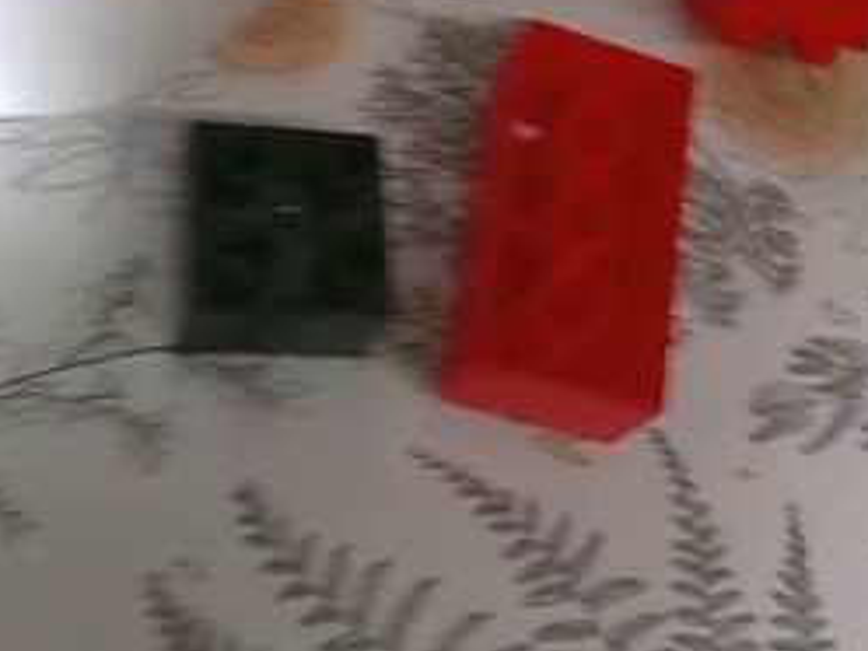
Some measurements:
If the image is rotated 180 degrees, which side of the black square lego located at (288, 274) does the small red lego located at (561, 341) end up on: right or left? left
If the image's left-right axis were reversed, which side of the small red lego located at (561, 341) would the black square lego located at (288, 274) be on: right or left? right
